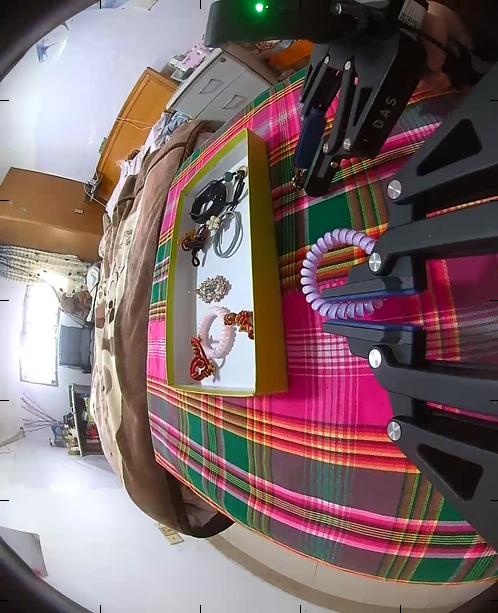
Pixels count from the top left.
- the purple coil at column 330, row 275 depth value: 16.0 centimetres
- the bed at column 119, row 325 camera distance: 75.7 centimetres
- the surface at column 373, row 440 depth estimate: 11.9 centimetres
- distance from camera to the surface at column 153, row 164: 89.3 centimetres
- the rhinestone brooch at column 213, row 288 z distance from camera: 24.8 centimetres
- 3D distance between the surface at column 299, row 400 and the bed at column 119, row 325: 83.3 centimetres
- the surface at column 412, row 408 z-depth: 6.1 centimetres
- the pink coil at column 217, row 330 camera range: 23.8 centimetres
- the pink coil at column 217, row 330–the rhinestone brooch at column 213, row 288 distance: 4.6 centimetres
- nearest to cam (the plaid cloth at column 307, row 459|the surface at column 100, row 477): The plaid cloth at column 307, row 459
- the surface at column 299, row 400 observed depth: 16.1 centimetres
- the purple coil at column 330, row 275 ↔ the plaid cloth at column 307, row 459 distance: 13.6 centimetres
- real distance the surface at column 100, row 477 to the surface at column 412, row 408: 242.5 centimetres
